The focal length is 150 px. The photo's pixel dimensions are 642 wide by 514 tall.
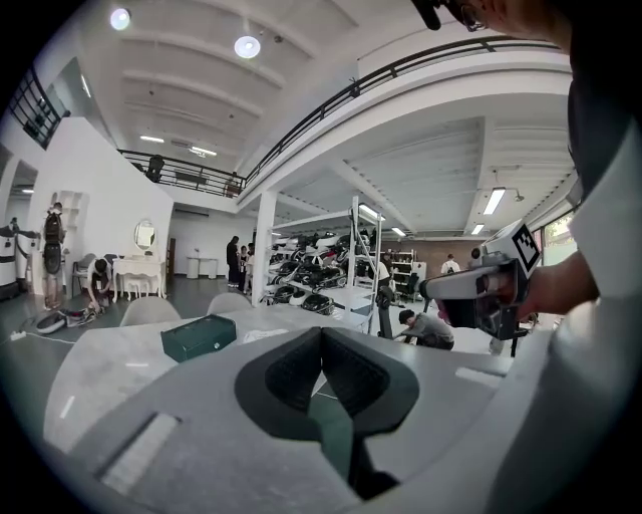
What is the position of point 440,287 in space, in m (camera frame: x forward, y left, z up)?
(0.160, -0.152, -0.043)

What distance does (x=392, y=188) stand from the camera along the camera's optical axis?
2865mm

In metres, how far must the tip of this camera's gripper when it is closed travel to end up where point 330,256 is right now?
1.449

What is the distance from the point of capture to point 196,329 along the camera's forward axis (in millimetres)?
434

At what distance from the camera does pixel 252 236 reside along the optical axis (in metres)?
6.167

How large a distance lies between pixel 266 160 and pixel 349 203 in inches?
107.68

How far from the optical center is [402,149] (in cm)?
172.3

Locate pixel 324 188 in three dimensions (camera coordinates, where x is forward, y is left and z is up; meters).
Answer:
(3.281, -0.093, 1.500)

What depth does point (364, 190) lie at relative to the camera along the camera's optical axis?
272.1cm

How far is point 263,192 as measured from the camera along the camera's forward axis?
9.733 feet

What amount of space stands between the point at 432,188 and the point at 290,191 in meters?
3.187

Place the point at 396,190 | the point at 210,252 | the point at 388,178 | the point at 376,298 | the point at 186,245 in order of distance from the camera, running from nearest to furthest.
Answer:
the point at 376,298 < the point at 388,178 < the point at 396,190 < the point at 186,245 < the point at 210,252

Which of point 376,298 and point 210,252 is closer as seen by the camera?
point 376,298

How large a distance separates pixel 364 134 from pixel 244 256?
14.368ft

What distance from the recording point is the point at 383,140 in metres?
1.369

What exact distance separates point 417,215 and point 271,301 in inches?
181.46

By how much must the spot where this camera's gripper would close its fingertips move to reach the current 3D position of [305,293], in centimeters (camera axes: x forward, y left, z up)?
(203.2, 22.5, -52.1)

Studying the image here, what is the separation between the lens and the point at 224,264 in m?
5.480

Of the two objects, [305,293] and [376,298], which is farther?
[305,293]

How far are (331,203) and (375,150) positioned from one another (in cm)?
232.2

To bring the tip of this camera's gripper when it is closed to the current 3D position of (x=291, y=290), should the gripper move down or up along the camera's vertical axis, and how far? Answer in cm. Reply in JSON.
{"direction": "down", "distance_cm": 53.8}

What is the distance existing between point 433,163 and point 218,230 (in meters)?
6.653

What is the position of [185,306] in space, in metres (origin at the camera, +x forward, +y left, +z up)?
(2.244, 2.597, -1.013)

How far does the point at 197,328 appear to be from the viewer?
0.443 m

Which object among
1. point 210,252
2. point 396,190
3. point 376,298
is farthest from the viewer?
point 210,252

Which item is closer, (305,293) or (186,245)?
(305,293)

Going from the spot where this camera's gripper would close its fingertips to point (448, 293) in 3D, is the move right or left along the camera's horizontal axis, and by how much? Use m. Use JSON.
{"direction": "right", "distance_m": 0.151}
